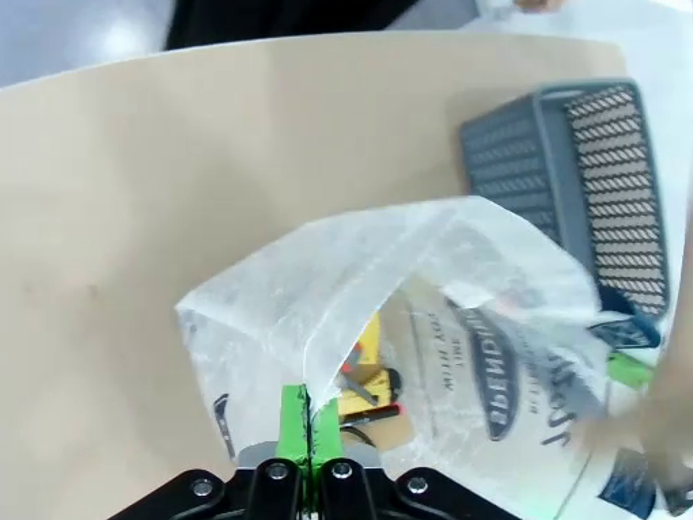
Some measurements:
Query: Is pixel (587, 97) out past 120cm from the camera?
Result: no
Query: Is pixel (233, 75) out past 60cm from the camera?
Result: no
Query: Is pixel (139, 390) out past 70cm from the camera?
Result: no
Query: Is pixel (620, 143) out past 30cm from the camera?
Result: yes
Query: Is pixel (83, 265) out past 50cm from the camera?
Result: no
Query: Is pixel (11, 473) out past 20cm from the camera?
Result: yes
